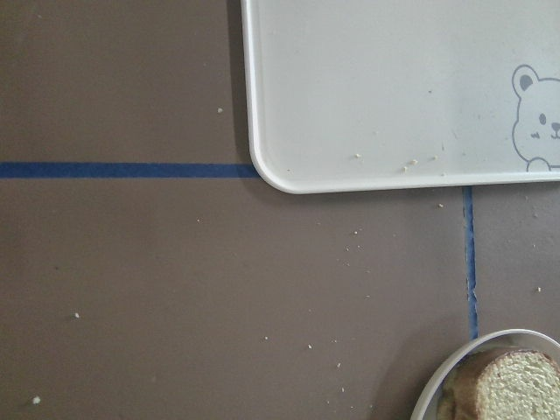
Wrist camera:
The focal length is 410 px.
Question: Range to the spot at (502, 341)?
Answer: 329mm.

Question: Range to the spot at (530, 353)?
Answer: 308mm.

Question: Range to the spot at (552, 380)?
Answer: 308mm.

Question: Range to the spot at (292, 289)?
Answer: 289mm.

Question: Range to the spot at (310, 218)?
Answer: 296mm.

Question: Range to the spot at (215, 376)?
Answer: 269mm.

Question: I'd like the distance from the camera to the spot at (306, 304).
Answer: 293mm.

